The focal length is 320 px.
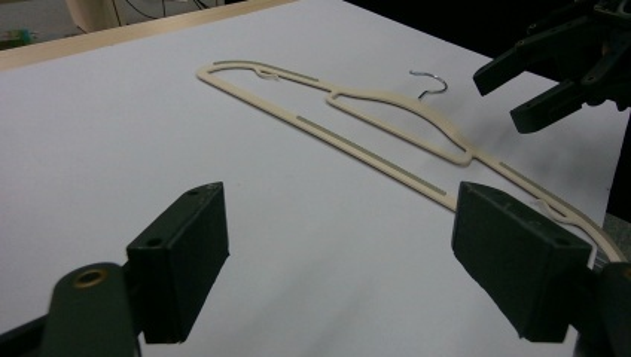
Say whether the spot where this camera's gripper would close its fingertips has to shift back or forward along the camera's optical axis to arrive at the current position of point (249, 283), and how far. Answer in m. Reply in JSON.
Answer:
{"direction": "forward", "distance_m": 0.079}

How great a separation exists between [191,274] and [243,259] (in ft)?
0.434

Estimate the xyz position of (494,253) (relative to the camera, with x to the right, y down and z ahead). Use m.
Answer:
(0.046, 0.019, 0.082)

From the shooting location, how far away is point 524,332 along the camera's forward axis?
0.072 meters

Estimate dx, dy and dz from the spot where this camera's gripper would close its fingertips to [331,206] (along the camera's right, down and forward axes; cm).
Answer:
(0.2, 1.3, 13.1)

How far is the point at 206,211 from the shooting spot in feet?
0.276

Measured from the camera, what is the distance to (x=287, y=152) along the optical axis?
11.04 inches

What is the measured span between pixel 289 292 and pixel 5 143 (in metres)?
0.248

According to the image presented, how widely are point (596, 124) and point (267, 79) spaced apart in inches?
15.29

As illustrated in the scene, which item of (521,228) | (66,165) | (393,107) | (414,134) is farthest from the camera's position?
(393,107)

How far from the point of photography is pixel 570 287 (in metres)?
0.067

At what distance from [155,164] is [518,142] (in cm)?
34.7

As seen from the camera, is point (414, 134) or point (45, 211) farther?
point (414, 134)

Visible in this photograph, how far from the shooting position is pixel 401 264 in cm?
21.6

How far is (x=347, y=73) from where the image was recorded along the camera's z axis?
1.295 ft

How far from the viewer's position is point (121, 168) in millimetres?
243

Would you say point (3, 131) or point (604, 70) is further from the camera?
point (3, 131)

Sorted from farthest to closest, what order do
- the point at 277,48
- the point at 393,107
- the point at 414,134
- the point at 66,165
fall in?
the point at 277,48 > the point at 393,107 > the point at 414,134 > the point at 66,165

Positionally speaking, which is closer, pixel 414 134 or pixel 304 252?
pixel 304 252

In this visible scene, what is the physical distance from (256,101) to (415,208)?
18.5 centimetres

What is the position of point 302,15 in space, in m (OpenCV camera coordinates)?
(-0.020, -0.260, 0.512)

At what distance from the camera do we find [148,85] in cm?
32.6

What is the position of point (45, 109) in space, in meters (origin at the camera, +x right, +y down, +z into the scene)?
(-0.237, -0.061, 0.281)

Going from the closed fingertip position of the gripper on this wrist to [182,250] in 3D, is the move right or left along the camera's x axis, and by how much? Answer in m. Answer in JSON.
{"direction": "left", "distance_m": 0.039}

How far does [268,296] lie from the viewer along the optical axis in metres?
0.189

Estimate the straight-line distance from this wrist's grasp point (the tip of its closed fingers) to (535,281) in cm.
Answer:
6.0

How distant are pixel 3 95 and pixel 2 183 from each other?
120 millimetres
